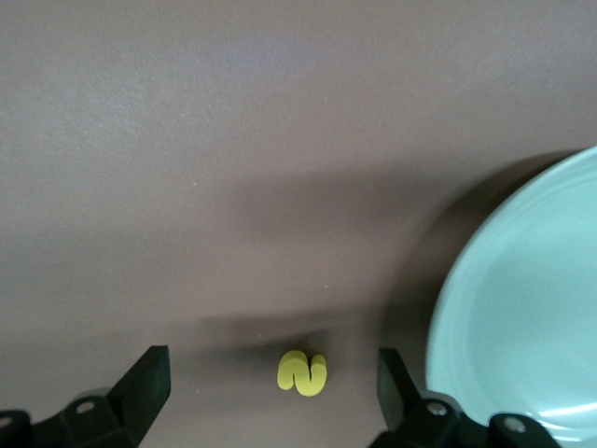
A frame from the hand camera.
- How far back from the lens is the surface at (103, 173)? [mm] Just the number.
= 169
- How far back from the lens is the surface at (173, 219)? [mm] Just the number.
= 174
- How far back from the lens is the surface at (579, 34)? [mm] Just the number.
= 159
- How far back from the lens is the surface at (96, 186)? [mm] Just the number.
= 170
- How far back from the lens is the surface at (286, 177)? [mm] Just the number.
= 170
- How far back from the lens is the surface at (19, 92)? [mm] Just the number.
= 162
